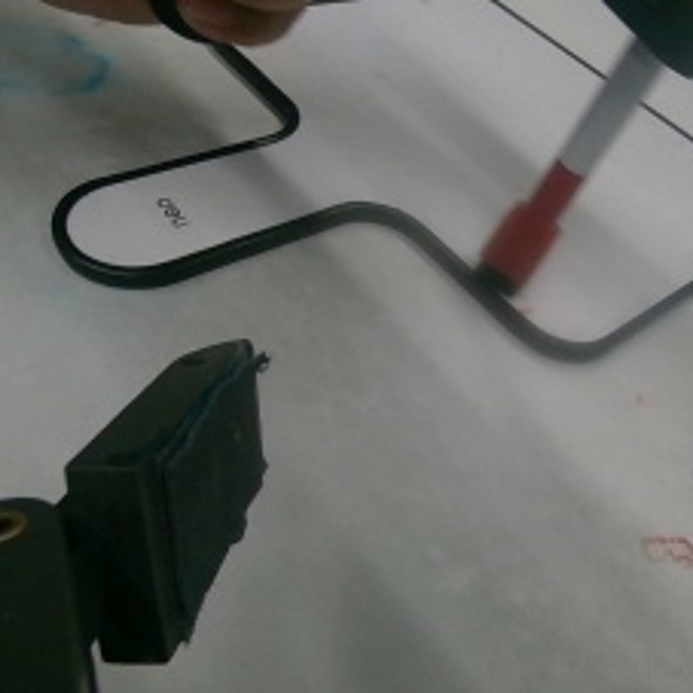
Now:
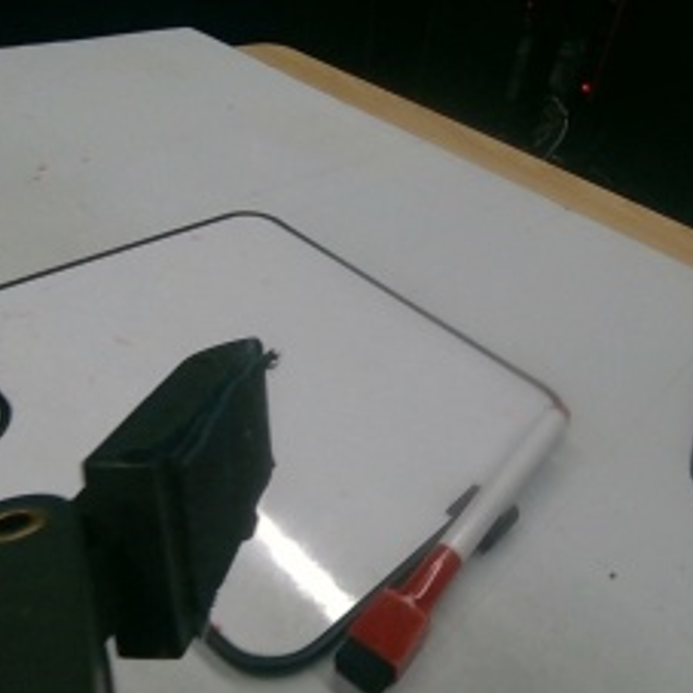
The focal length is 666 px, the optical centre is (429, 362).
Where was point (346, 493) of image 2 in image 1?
[606, 236]
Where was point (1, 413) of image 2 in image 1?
[287, 116]
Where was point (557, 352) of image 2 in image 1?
out of view
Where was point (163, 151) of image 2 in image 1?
out of view
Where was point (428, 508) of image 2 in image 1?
[679, 263]
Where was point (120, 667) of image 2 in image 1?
[439, 325]
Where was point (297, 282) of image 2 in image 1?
[526, 59]
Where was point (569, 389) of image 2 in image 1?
out of view
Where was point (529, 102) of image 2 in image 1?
out of view
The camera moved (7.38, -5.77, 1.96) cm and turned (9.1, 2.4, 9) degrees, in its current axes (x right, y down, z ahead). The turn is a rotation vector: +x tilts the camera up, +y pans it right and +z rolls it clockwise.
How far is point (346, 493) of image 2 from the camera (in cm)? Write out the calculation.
Match in image 1: (606, 236)
Lens distortion: small
Without the rotation = (606, 236) rotated by (-9.1, -2.4, -9) degrees = (560, 320)
Parallax in x = 560 − 346 = 214 px
Pixels from centre = 560 − 429 = 131 px
Depth = (focal length × move right − pixels from centre × move ahead) / parallax = (666 × 7.38 − 131 × 1.96) / 214 = (4915.08 − 256.76) / 214 = 4658.32 / 214 = 21.8 cm
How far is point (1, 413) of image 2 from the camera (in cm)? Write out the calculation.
Match in image 1: (287, 116)
Lens distortion: small
Without the rotation = (287, 116) rotated by (-9.1, -2.4, -9) degrees = (237, 254)
Parallax in x = 237 − 1 = 236 px
Pixels from centre = 237 − 429 = -192 px
Depth = (focal length × move right − pixels from centre × move ahead) / parallax = (666 × 7.38 − (-192) × 1.96) / 236 = (4915.08 − (-376.32)) / 236 = 5291.4 / 236 = 22.4 cm
